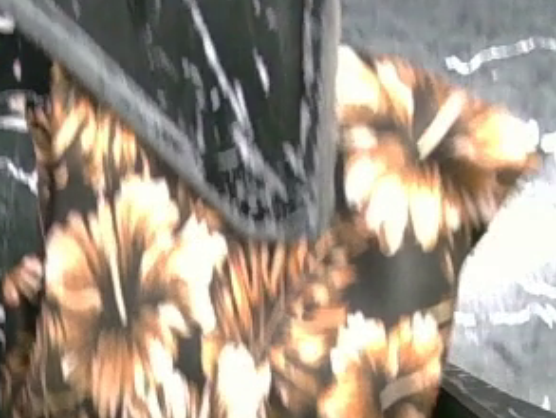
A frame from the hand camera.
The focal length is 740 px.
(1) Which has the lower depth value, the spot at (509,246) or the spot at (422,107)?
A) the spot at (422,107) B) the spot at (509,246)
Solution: A) the spot at (422,107)
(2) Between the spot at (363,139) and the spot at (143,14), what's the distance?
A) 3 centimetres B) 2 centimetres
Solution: A) 3 centimetres
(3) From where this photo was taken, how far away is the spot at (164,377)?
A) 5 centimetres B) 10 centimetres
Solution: B) 10 centimetres
